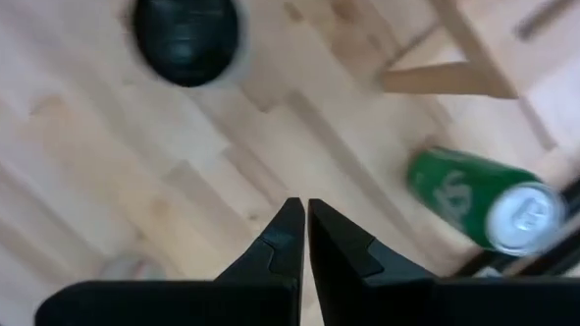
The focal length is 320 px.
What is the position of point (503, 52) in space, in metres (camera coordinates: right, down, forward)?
(0.102, -0.053, 0.153)

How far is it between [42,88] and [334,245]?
1.093 feet

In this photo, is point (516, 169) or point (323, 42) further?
point (323, 42)

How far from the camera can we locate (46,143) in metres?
0.30

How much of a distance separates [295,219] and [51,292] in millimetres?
374

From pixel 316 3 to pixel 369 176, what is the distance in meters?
0.18

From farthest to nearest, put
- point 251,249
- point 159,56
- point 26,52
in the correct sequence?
point 26,52 → point 159,56 → point 251,249

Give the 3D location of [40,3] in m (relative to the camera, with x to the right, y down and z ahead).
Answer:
(-0.220, -0.141, 0.272)

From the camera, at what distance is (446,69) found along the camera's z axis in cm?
20.1

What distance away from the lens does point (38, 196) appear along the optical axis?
12.15 inches

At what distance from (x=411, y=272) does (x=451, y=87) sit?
180 mm

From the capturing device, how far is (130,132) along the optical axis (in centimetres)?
30.4

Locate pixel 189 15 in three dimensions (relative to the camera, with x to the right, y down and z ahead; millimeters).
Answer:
(-47, -69, 147)

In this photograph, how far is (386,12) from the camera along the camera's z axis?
0.30 m

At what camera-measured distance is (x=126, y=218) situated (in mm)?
322

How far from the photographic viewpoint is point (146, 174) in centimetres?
31.4

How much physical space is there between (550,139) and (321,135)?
0.820ft

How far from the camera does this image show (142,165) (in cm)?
31.2

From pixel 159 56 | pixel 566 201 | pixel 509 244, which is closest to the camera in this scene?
pixel 159 56

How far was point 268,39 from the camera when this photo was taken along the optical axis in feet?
0.98

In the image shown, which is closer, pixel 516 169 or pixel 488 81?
pixel 488 81

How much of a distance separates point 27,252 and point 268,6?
34.6 centimetres

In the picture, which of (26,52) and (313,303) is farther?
(313,303)
